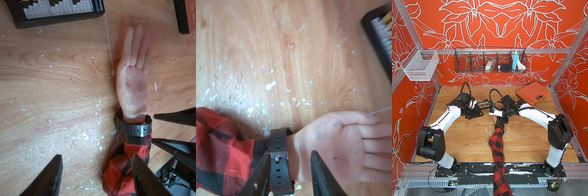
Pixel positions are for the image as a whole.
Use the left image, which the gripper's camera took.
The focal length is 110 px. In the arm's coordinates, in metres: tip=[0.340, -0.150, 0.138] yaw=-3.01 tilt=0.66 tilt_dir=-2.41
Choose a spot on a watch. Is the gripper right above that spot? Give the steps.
Watch: pixel (133, 128)
Going straight down, the gripper lands at: (59, 120)
Error right in the picture ~ 0.137 m
Error up in the picture ~ -0.027 m
Picture right, in the arm's axes = (cos(yaw), sin(yaw)) = (cos(-3.01), sin(-3.01)) = (-0.991, -0.131)
Picture up, in the arm's axes = (-sin(yaw), cos(yaw)) = (0.131, -0.991)
Move = error right * picture right + error up * picture up = 0.137 * (-0.991, -0.131) + (-0.027) * (0.131, -0.991) = (-0.139, 0.009) m
Goal = tip + move = (0.340, -0.150) + (-0.139, 0.009) = (0.201, -0.141) m
Length of the move = sqrt((-0.139)**2 + 0.009**2) = 0.139 m
Lined up (within 0.02 m)? 0.139 >= 0.02, so no
